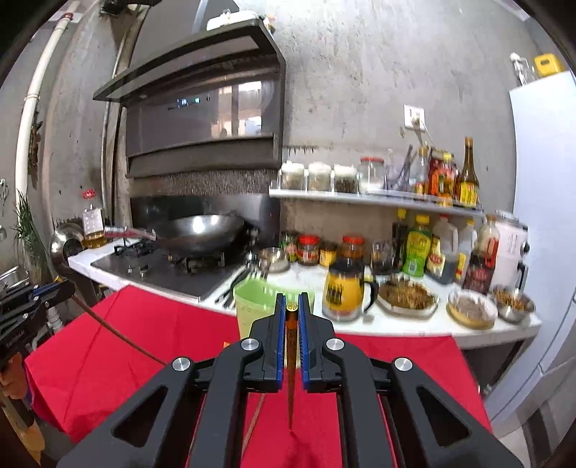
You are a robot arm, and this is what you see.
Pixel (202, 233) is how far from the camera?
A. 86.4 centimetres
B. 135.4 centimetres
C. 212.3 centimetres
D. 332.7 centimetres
A
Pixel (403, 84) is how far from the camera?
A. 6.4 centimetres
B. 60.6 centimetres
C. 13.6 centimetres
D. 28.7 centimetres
B
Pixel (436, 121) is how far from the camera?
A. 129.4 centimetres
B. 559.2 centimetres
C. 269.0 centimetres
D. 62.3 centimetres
D
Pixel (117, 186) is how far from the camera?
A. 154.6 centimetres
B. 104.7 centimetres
B
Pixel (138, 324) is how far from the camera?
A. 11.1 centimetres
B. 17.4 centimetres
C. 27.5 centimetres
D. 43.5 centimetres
D
